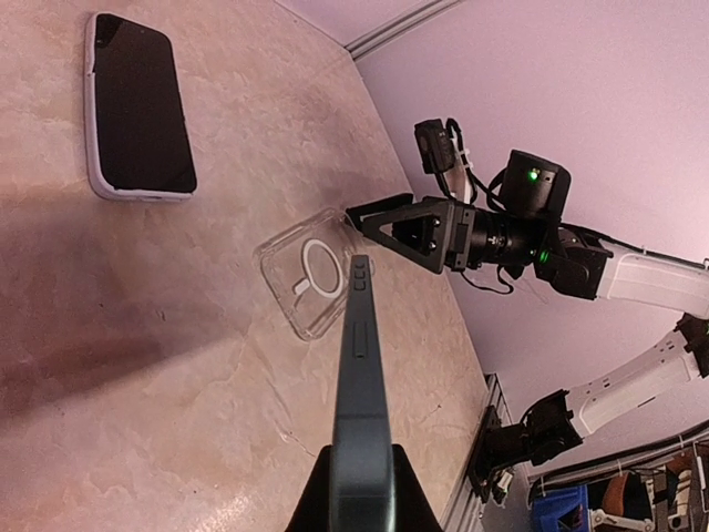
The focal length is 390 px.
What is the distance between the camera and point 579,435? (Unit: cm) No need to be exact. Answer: 44 cm
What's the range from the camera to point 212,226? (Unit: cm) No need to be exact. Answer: 25 cm
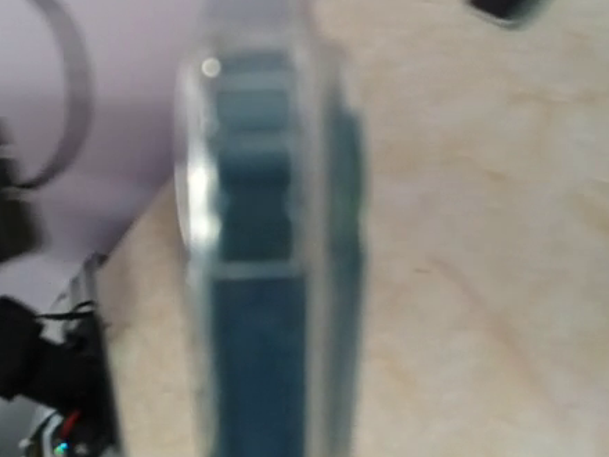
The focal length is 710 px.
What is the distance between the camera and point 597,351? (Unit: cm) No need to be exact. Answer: 32 cm
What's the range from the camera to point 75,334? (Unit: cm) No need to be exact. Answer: 74 cm
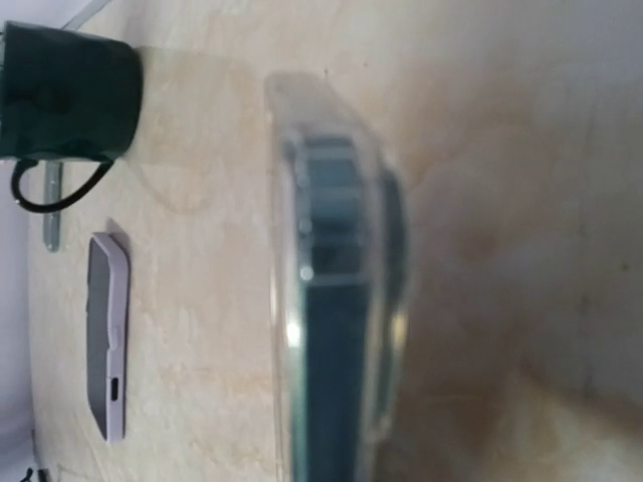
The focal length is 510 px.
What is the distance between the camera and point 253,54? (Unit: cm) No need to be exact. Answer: 20 cm
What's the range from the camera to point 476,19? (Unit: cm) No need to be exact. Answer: 11 cm
